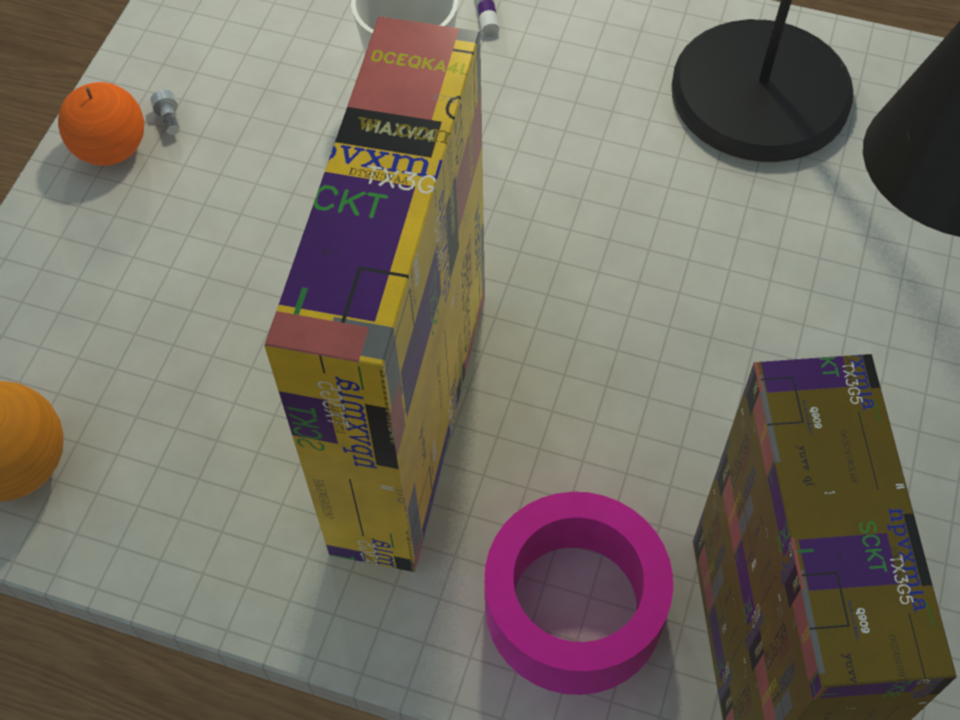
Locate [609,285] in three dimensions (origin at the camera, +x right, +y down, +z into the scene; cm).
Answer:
(9.1, -5.2, 90.5)

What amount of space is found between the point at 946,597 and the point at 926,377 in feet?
0.508

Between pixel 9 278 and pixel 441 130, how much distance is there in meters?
0.419

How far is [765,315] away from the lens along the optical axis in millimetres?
891

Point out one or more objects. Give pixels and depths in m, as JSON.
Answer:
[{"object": "bolt", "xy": [166, 109], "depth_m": 0.973}]

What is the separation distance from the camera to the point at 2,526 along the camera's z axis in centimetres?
81.9

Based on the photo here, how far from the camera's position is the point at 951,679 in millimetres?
538

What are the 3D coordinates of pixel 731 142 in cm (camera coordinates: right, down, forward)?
(18.5, -16.0, 94.8)

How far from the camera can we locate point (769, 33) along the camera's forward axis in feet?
3.277

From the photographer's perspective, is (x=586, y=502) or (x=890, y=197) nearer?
(x=890, y=197)

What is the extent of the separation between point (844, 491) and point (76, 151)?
0.616m

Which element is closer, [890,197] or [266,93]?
[890,197]

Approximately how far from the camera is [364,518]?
73.9 centimetres

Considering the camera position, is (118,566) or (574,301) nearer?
(118,566)

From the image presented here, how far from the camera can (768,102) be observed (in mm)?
964

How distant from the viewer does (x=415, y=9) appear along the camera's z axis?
95.6 cm

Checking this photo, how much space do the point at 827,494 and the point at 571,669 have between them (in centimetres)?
21.0

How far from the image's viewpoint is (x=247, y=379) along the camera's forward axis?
87.1 cm
